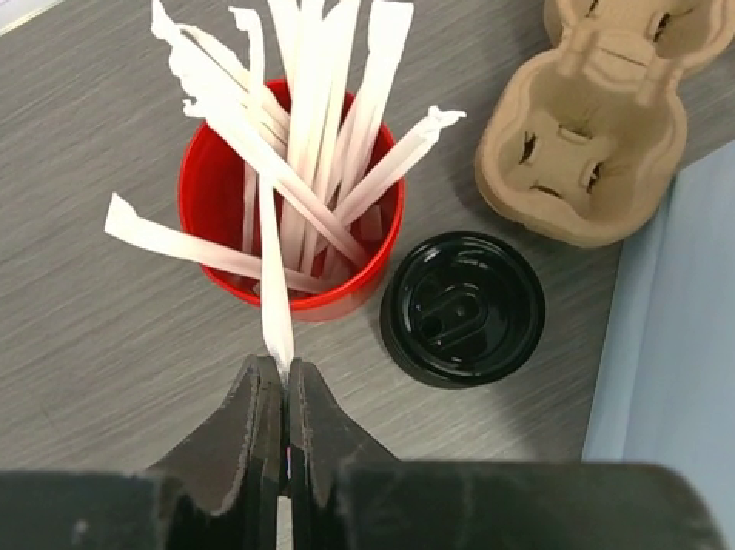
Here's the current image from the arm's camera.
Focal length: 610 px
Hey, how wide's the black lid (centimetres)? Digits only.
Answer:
9.1
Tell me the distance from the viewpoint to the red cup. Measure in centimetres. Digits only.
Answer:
30.3
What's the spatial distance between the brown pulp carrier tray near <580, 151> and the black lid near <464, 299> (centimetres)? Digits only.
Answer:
12.9
